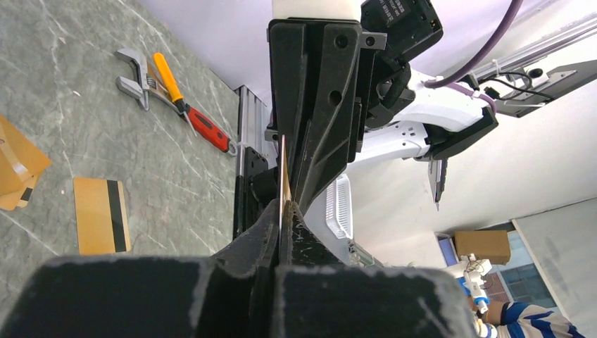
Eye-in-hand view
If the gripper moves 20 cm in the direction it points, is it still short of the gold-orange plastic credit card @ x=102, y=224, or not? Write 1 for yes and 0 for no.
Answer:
0
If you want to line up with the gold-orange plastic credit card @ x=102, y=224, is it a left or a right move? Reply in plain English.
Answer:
To center on the gold-orange plastic credit card @ x=102, y=224, the arm must translate left.
